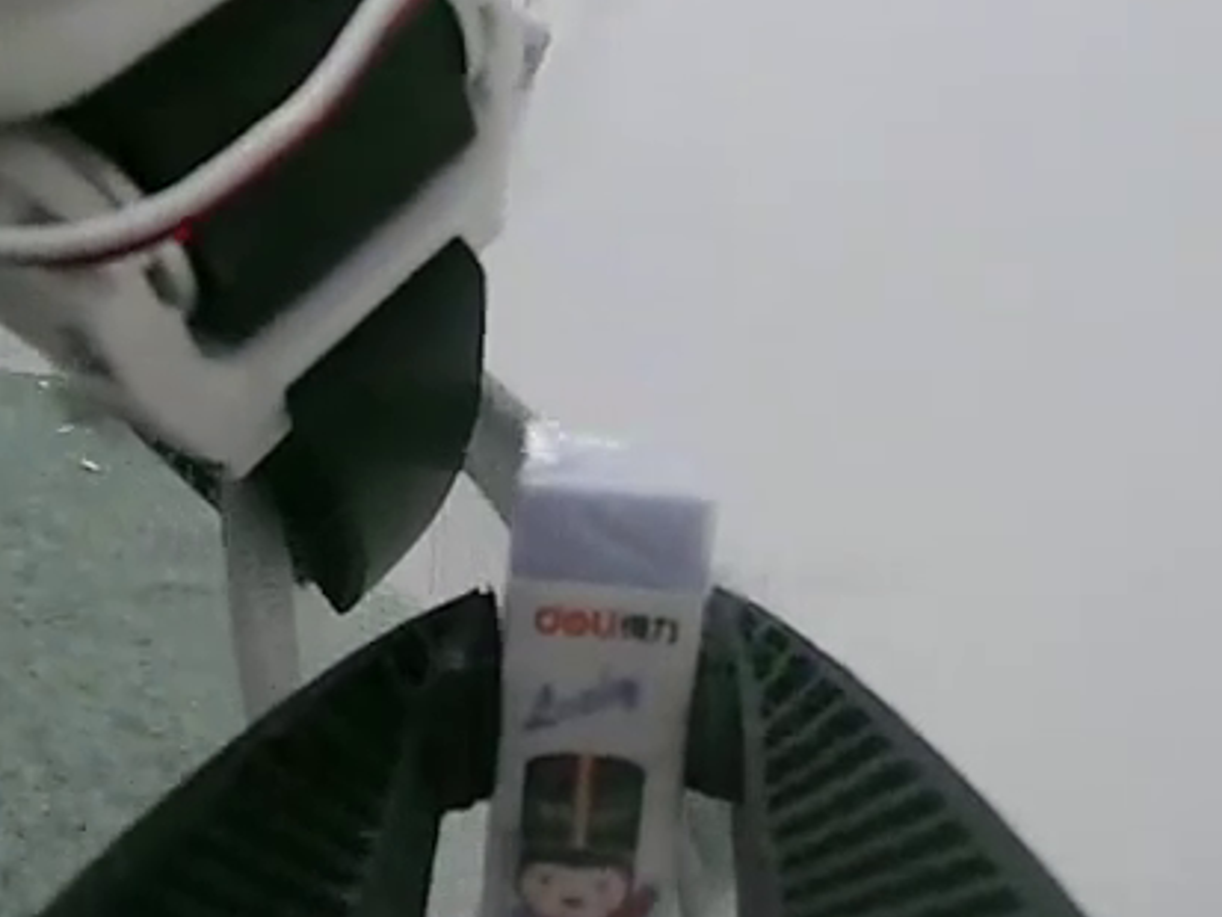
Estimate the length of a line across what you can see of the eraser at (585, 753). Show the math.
Actual size ≈ 1.7 cm
Endpoints: (499, 746), (682, 763)
Apparent size = sqrt((682 - 499)^2 + (763 - 746)^2) = 184 px
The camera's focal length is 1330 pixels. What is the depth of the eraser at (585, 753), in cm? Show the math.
Distance from the camera = focal length * actual size / apparent size = 1330 * 1.7 / 184 = 12.3 cm
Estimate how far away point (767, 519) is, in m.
0.510
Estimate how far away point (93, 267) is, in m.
0.101
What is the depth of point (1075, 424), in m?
0.453
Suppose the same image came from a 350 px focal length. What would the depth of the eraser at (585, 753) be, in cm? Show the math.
Distance from the camera = focal length * actual size / apparent size = 350 * 1.7 / 184 = 3.2 cm
